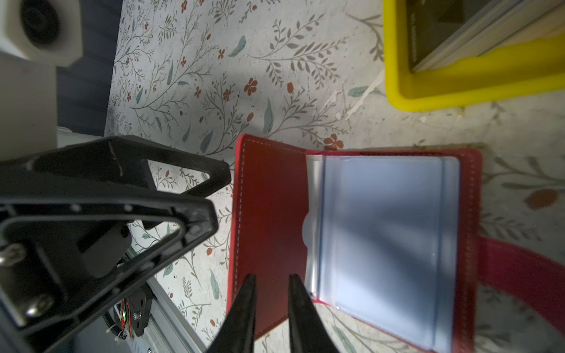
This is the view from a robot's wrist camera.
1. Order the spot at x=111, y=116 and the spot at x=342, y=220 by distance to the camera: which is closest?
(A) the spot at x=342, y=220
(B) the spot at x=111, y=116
A
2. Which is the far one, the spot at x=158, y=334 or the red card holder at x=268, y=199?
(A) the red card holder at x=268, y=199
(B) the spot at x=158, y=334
B
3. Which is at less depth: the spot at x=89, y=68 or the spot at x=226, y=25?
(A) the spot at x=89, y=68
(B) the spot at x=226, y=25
B
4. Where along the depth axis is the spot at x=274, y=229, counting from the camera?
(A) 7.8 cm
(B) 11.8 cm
B
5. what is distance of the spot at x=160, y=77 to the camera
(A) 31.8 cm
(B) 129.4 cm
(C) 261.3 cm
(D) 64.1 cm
A
